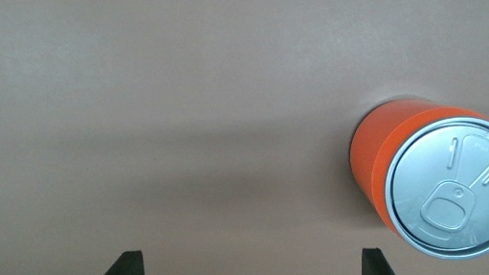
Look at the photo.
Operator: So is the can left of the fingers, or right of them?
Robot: right
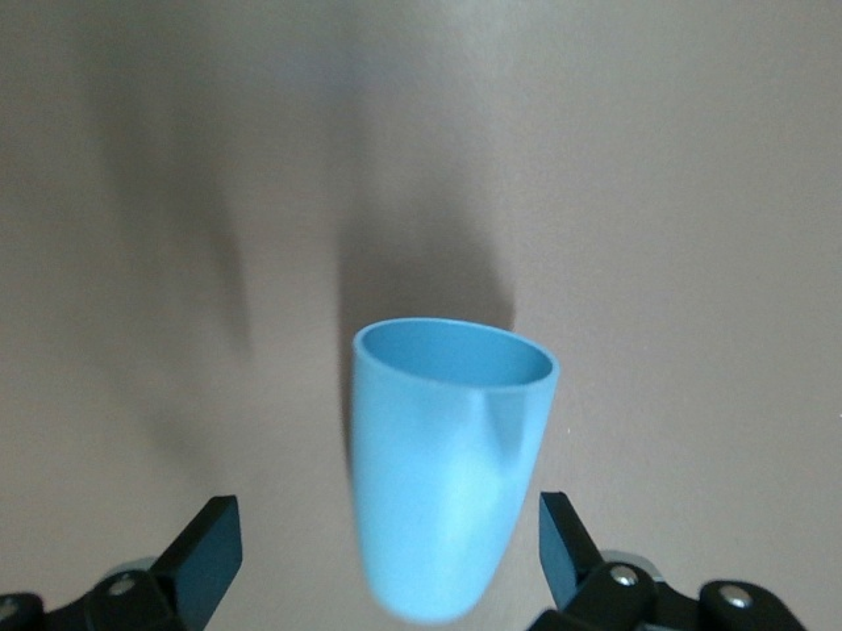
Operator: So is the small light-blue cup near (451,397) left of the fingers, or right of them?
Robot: right
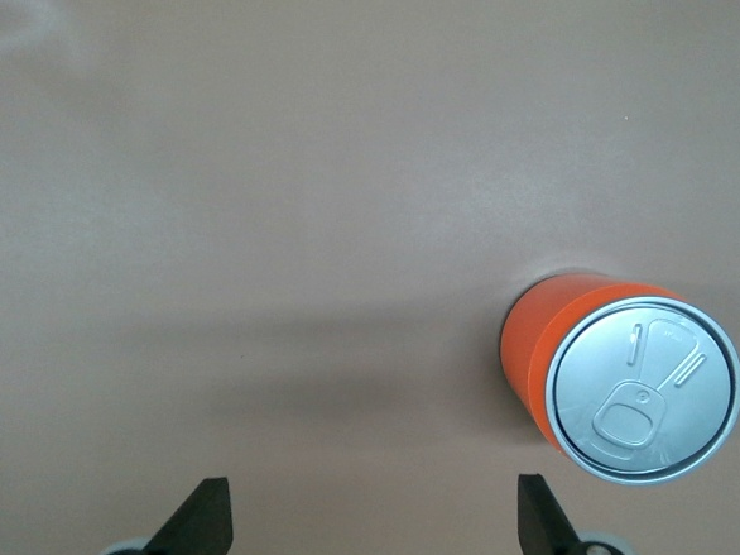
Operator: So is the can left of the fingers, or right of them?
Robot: right
